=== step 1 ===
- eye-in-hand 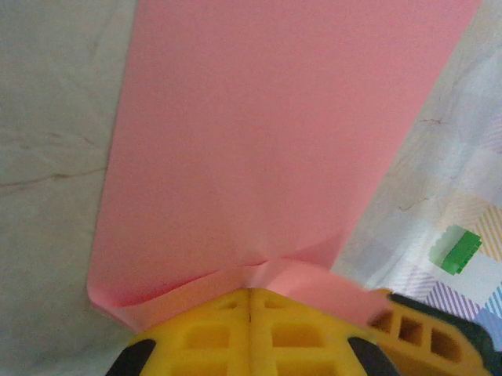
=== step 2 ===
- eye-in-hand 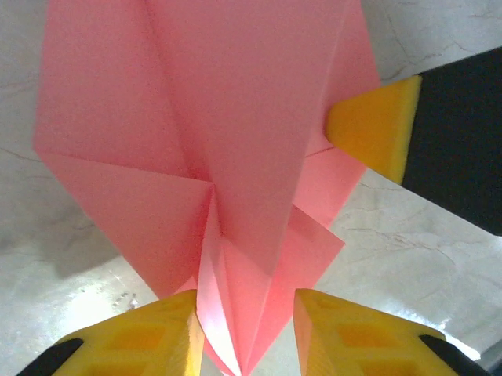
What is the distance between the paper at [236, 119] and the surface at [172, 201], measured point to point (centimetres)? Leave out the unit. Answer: 3.5
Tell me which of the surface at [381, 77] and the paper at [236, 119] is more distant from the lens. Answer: surface at [381, 77]
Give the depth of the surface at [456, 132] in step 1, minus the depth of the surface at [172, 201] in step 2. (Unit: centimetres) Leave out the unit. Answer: 6.0
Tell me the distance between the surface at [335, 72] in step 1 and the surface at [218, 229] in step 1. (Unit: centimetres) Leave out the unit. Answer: 4.5
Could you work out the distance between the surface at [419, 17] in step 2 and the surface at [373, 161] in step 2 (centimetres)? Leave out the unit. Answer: 9.6
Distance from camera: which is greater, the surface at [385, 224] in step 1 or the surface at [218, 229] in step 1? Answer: surface at [385, 224] in step 1
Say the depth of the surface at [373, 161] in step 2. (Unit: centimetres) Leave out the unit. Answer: 10.6
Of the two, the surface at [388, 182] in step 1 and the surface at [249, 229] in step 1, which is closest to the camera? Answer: surface at [249, 229] in step 1
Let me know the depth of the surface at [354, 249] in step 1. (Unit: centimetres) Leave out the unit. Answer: 14.4
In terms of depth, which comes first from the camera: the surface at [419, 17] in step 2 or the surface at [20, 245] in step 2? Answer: surface at [20, 245] in step 2
